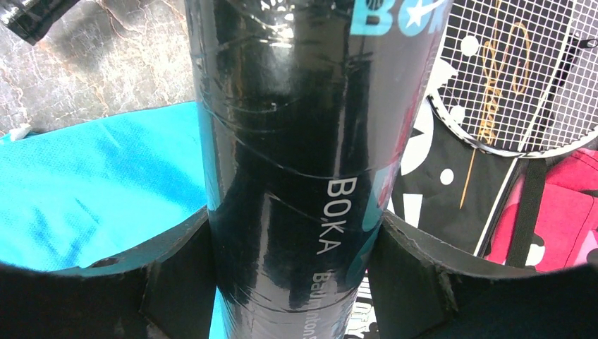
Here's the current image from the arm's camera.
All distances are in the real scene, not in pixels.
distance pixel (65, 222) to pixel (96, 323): 218 mm.
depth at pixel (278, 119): 64 mm.
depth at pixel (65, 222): 226 mm.
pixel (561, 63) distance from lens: 309 mm.
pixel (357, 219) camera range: 84 mm.
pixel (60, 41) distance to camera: 231 mm.
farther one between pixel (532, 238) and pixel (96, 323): Pixel (532, 238).
